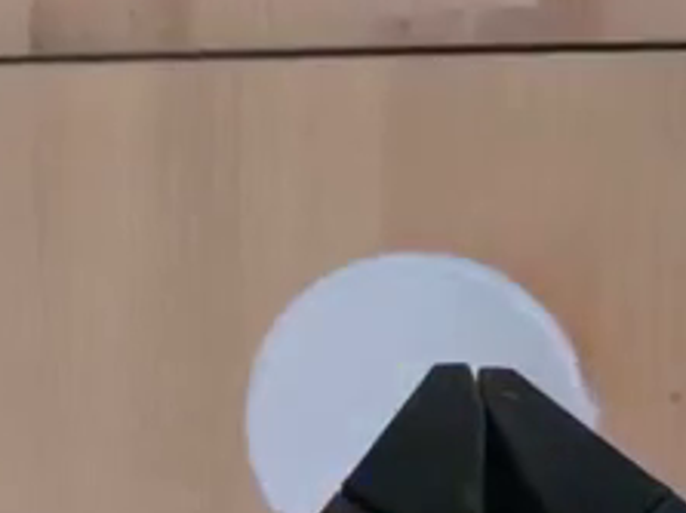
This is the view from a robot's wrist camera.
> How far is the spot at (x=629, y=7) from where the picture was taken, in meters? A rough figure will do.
Maybe 0.23 m.
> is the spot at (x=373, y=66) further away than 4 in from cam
yes
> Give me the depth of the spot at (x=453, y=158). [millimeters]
The spot at (x=453, y=158) sits about 193 mm away.
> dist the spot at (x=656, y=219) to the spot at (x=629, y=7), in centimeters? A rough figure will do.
It's about 7 cm.
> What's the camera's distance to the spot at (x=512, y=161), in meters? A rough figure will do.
0.19 m.
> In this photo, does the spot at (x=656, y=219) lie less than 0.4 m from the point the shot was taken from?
yes
